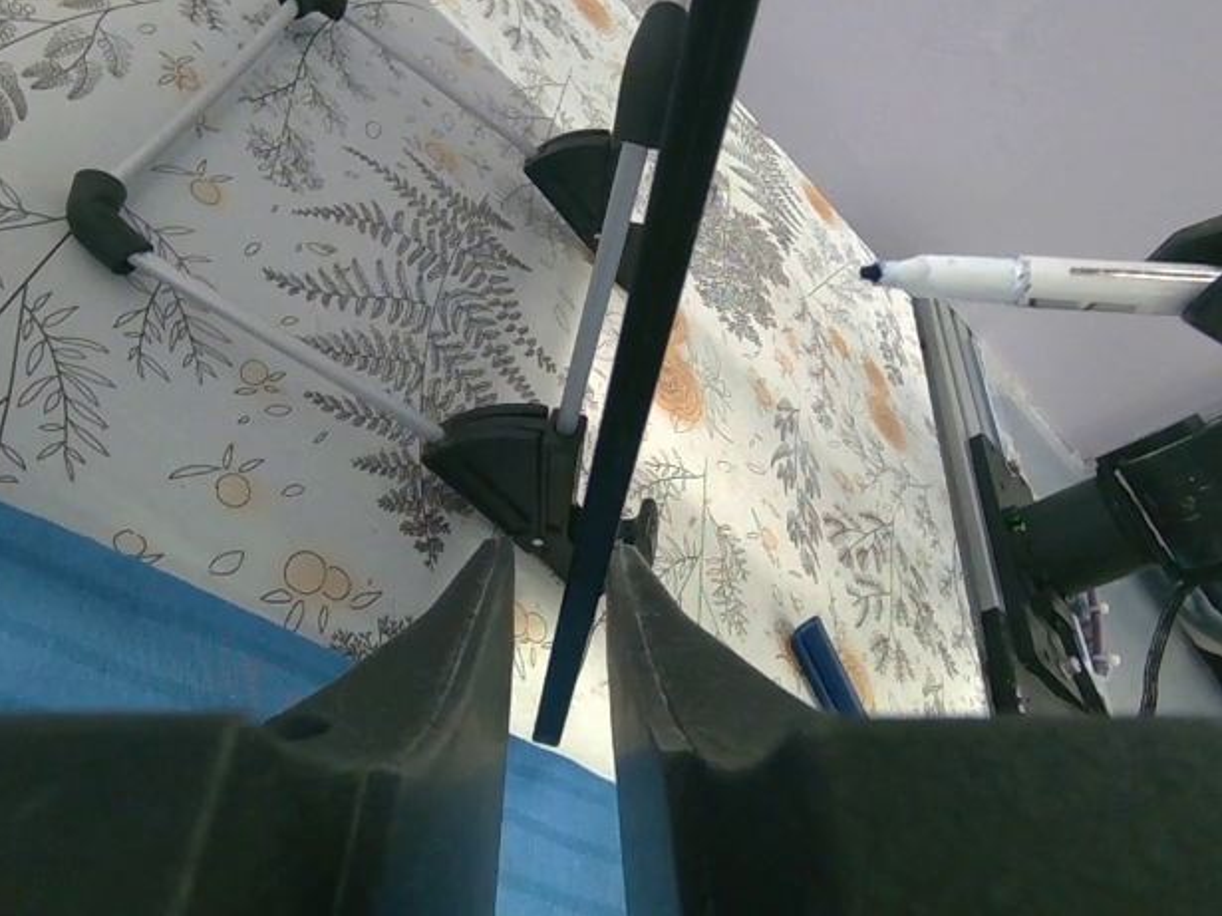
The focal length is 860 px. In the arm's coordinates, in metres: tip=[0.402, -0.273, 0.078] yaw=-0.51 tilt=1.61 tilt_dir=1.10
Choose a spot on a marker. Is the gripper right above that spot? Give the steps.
Marker: at (1032, 281)
Going straight down, the gripper lands at: (356, 704)
Offset right in the picture ~ 0.063 m
Offset up in the picture ~ 0.058 m
Picture right, in the arm's axes = (cos(yaw), sin(yaw)) = (cos(-0.51), sin(-0.51)) = (0.873, -0.488)
Picture up, in the arm's axes = (-sin(yaw), cos(yaw)) = (0.488, 0.873)
Move = offset right * picture right + offset up * picture up = 0.063 * (0.873, -0.488) + 0.058 * (0.488, 0.873) = (0.083, 0.020) m
New position = tip + move = (0.402, -0.273) + (0.083, 0.020) = (0.485, -0.253) m
Length of the move = sqrt(0.083**2 + 0.020**2) = 0.085 m
Lined up (within 0.02 m)? 0.085 >= 0.02, so no
